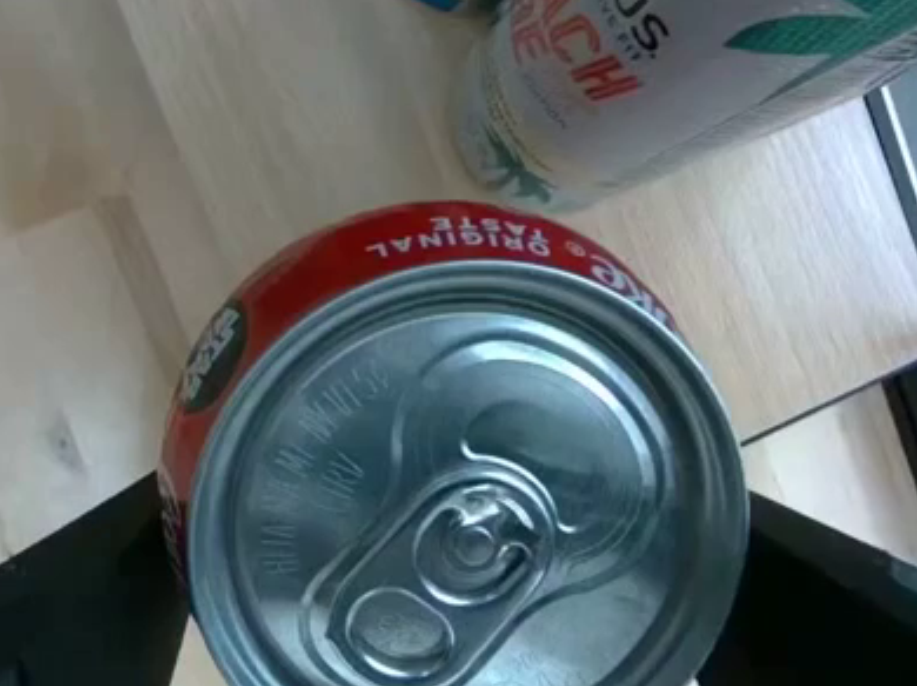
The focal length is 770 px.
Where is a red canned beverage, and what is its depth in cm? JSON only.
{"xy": [454, 480], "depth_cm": 7.6}
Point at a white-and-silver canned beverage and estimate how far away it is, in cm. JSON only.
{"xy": [652, 57], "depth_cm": 11.9}
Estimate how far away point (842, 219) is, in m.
0.228
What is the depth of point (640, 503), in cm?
7.9
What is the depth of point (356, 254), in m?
0.078
